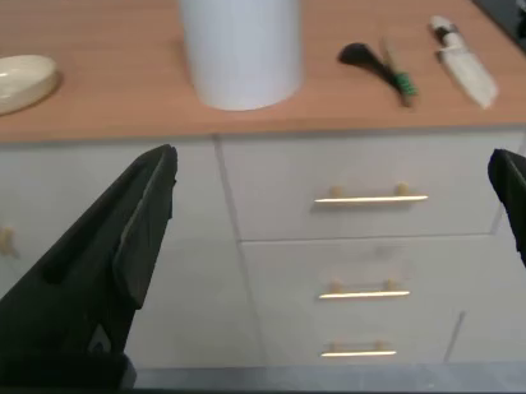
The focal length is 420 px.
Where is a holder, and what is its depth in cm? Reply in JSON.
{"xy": [232, 18], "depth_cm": 40.3}
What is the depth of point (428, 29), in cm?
63.6
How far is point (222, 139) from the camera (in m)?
0.480
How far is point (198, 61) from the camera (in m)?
0.439
